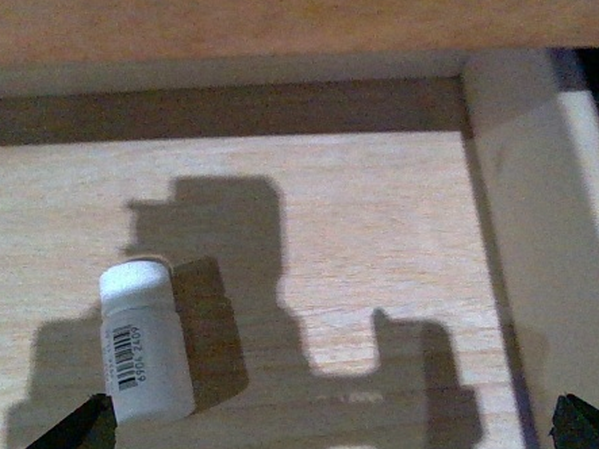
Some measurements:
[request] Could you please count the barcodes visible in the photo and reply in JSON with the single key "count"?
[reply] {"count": 1}
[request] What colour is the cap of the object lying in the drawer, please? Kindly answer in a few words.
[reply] White
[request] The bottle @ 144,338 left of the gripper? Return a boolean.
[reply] true
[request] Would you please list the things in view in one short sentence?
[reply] A small white bottle with a barcode lies in a light wooden drawer, with dark gripper tips at the bottom corners and shadows across the wood.
